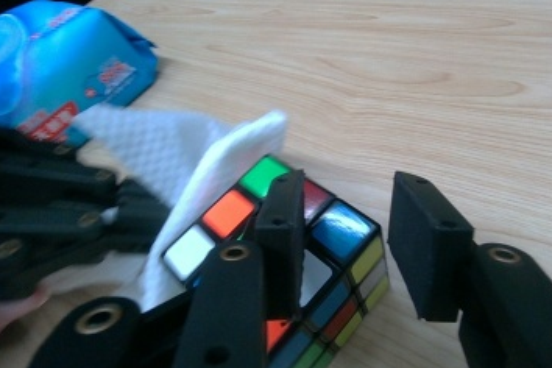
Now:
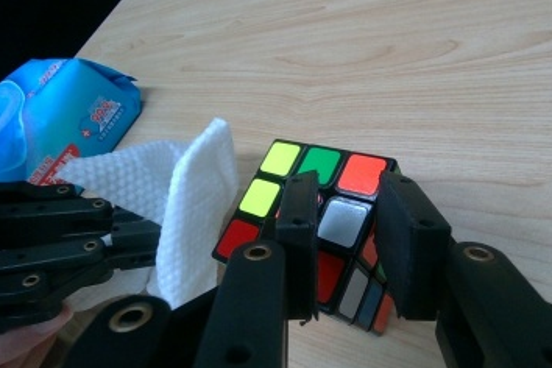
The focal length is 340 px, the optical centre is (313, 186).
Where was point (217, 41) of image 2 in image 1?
[252, 26]
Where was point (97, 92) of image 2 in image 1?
[112, 51]
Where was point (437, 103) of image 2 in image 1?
[497, 146]
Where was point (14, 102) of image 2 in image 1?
[14, 40]
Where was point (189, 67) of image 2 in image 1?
[216, 47]
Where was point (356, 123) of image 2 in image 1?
[403, 148]
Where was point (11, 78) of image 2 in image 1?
[14, 13]
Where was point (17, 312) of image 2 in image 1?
moved
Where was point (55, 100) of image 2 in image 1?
[63, 49]
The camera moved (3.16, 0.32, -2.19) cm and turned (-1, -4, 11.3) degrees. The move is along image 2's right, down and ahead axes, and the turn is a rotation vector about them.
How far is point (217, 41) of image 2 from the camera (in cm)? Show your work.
Same point in image 1: (252, 26)
Lens distortion: small
With the camera's turn undone = (252, 26) rotated by (1, 4, -11.3) degrees = (245, 34)
Disparity in x = 245 - 217 = 28 px
Pixels from centre = 245 - 313 = -68 px
Depth = (focal length · move right - pixels from centre · move ahead) / disparity = (340 · 3.16 - (-68) · (-2.19)) / 28 = (1074.4 - 148.92) / 28 = 925.48 / 28 = 33.1 cm
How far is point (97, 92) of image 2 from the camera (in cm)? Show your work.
Same point in image 1: (112, 51)
Lens distortion: small
With the camera's turn undone = (112, 51) rotated by (1, 4, -11.3) degrees = (120, 88)
Disparity in x = 120 - 97 = 23 px
Pixels from centre = 120 - 313 = -193 px
Depth = (focal length · move right - pixels from centre · move ahead) / disparity = (340 · 3.16 - (-193) · (-2.19)) / 23 = (1074.4 - 422.67) / 23 = 651.73 / 23 = 28.3 cm
